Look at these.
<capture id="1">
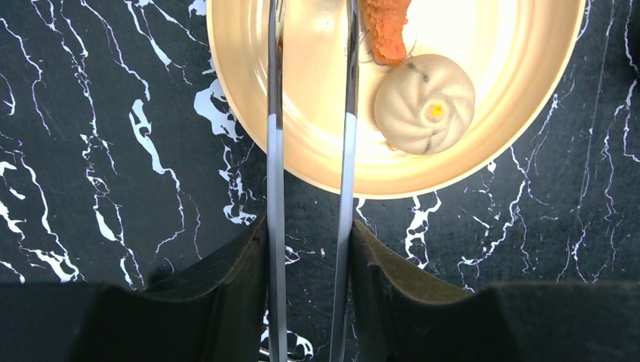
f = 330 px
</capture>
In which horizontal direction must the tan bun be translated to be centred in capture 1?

left

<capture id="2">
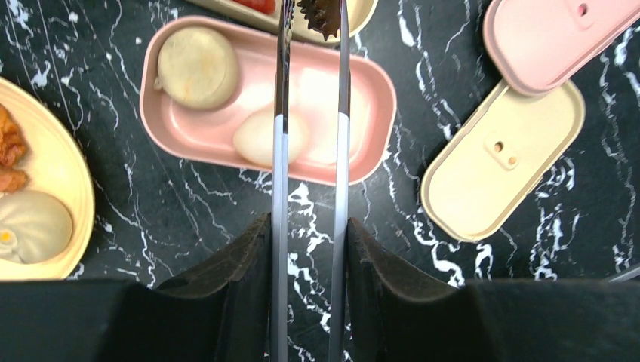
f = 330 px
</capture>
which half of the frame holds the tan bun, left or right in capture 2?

left

